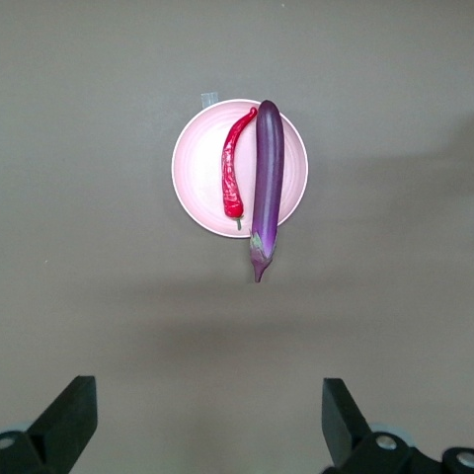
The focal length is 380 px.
You point straight at the red chili pepper @ (233, 204) after moving 0.3 inches right and 3.2 inches up.
The sideways and vertical offset from the gripper's axis to the pink plate @ (197, 150) is 1.8 inches left and 6.3 inches up.
Along where the gripper points, the separation between its tips and the red chili pepper @ (233, 204) is 15.7 inches.
For the fingertips to be even with the pink plate @ (197, 150), the arm must advance 16.1 inches.
